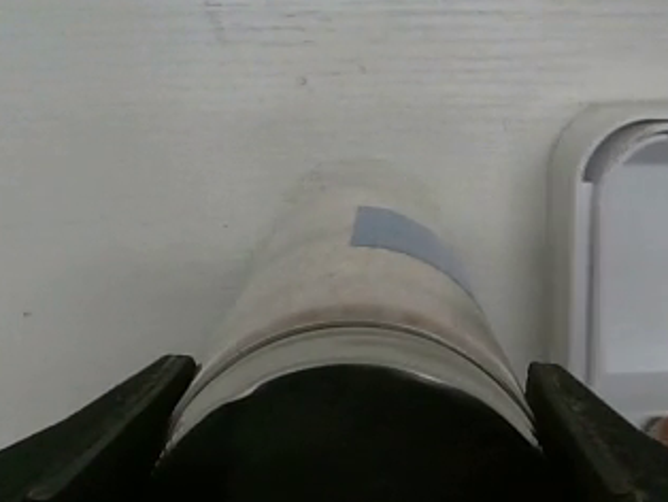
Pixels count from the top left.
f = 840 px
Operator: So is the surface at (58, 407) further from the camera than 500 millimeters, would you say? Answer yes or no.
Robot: No.
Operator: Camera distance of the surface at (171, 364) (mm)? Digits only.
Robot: 143
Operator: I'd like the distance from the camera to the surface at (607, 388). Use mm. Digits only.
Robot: 266
